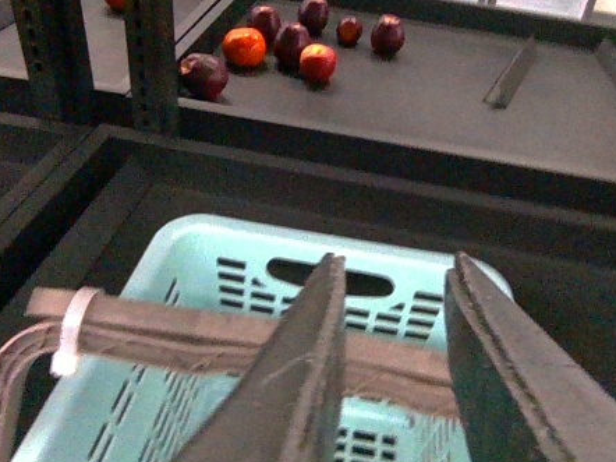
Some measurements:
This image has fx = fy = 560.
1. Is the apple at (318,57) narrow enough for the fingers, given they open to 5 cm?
No
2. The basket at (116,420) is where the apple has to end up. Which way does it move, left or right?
Left
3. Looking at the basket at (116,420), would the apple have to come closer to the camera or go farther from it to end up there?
Closer
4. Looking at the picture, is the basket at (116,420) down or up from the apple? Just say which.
Down
